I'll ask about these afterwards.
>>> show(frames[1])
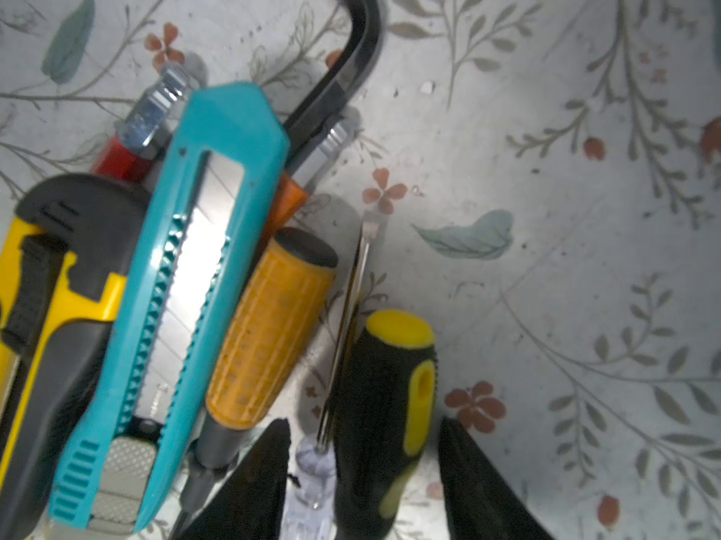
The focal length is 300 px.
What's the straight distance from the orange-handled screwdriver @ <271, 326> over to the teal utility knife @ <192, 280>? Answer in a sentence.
The distance separating the orange-handled screwdriver @ <271, 326> and the teal utility knife @ <192, 280> is roughly 26 millimeters.
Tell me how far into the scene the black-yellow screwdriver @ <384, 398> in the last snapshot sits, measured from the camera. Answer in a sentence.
The distance from the camera to the black-yellow screwdriver @ <384, 398> in the last snapshot is 75 millimeters.
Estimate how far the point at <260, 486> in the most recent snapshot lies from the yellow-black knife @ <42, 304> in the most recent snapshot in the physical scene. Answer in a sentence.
The Euclidean distance from the yellow-black knife @ <42, 304> in the most recent snapshot to the point at <260, 486> in the most recent snapshot measures 78 millimeters.
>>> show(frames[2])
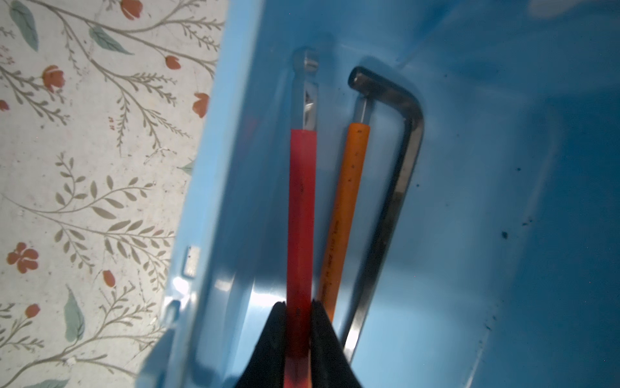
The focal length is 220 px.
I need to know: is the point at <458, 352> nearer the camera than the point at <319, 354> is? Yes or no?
no
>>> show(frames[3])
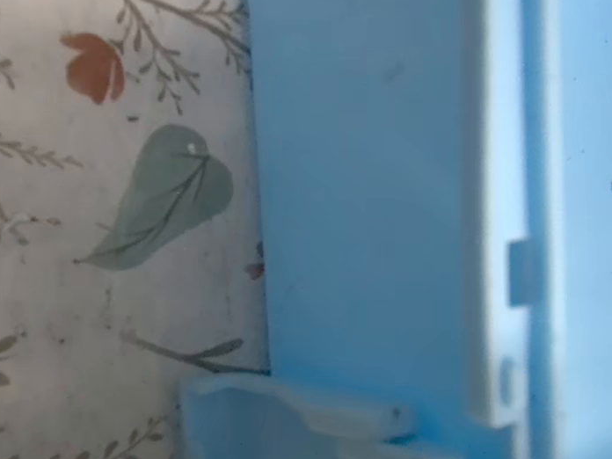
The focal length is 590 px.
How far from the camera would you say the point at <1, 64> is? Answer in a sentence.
The point at <1, 64> appears at a camera distance of 104 millimeters.
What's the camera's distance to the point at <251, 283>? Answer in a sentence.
Looking through the camera, the point at <251, 283> is about 128 millimeters away.
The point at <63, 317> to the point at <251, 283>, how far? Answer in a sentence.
The estimated distance from the point at <251, 283> to the point at <63, 317> is 39 millimeters.
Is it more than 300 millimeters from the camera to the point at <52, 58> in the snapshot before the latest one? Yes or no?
no
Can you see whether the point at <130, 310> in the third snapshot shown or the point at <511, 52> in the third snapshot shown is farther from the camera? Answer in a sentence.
Between the point at <130, 310> in the third snapshot shown and the point at <511, 52> in the third snapshot shown, the more distant from the lens is the point at <130, 310> in the third snapshot shown.
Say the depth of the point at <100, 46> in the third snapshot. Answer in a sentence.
The estimated depth of the point at <100, 46> in the third snapshot from the camera is 114 millimeters.
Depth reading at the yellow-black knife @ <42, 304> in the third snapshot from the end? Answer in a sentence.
Judging by eye, the yellow-black knife @ <42, 304> in the third snapshot from the end is 87 millimeters from the camera.
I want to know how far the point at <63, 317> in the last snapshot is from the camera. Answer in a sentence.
From where the picture was taken, the point at <63, 317> in the last snapshot is about 106 millimeters away.
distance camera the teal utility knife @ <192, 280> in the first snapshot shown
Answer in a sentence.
The distance from the camera to the teal utility knife @ <192, 280> in the first snapshot shown is 85 millimeters.
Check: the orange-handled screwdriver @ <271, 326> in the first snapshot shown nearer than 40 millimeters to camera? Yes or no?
no
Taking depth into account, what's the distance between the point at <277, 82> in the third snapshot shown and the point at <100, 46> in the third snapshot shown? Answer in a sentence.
A string stretched from the point at <277, 82> in the third snapshot shown to the point at <100, 46> in the third snapshot shown would measure 33 millimeters.
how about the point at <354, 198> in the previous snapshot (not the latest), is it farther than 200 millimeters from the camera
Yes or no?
no
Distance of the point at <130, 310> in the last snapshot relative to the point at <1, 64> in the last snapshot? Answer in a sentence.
Measured in 3D, the distance from the point at <1, 64> in the last snapshot to the point at <130, 310> in the last snapshot is 45 millimeters.
